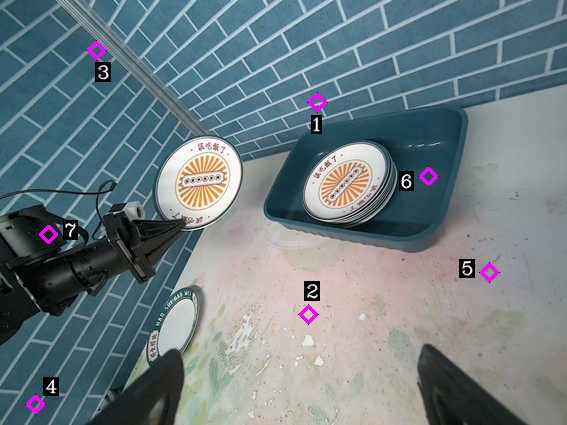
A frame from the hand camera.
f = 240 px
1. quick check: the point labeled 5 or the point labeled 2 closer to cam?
The point labeled 5.
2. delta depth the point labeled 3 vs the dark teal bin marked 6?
9.4 inches.
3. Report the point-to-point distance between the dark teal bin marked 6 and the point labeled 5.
7.1 inches.
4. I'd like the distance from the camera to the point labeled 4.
21.1 inches.
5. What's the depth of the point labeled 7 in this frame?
12.6 inches.
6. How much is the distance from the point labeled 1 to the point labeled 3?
22.8 inches.
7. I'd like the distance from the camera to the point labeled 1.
23.6 inches.
